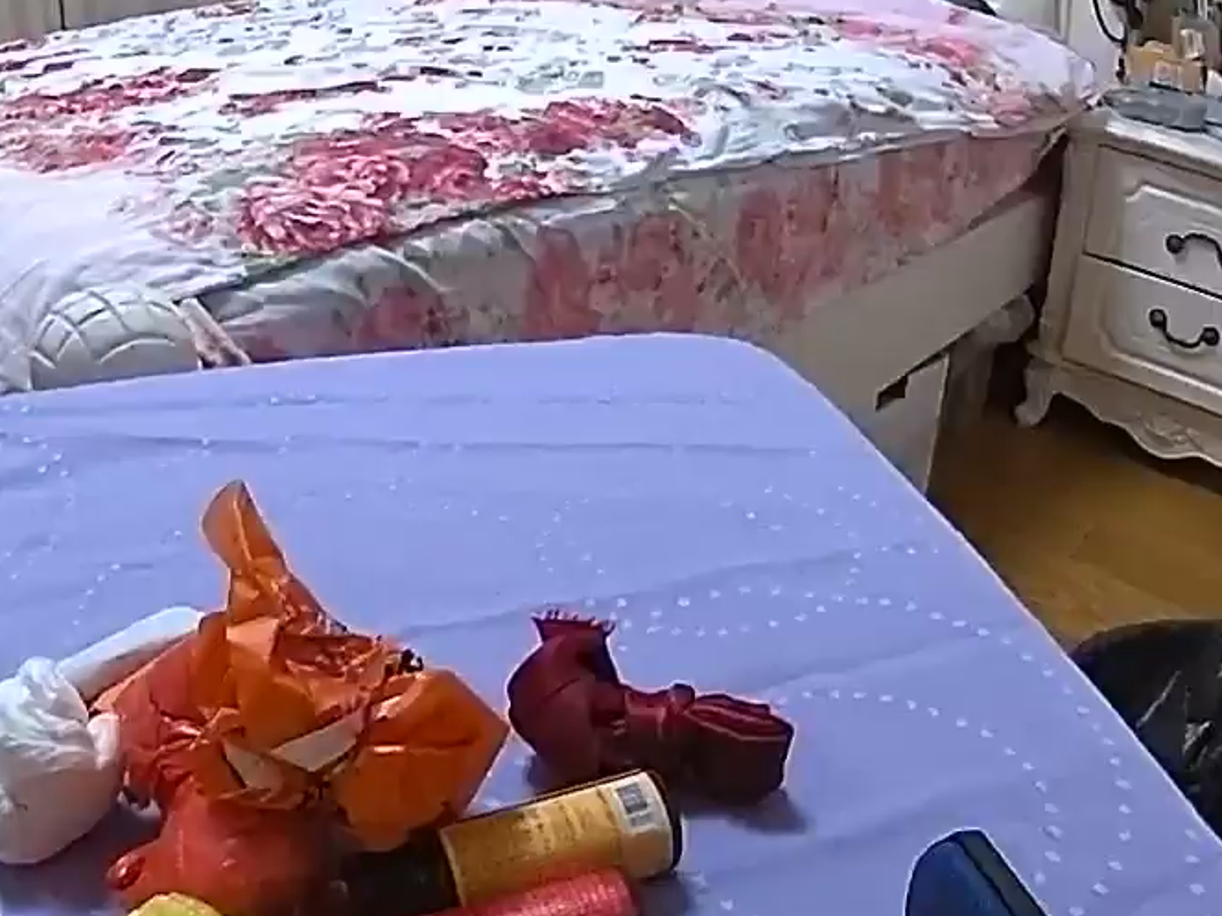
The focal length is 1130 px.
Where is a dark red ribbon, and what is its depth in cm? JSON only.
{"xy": [646, 725], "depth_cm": 26.4}
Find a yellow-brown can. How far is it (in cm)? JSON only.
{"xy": [559, 835], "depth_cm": 23.0}
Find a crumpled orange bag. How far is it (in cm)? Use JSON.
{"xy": [323, 719], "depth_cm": 20.7}
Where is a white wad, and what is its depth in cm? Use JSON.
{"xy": [47, 765], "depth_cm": 23.5}
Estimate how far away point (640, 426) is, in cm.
42.8
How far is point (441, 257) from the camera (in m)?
0.741
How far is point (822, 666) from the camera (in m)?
0.302
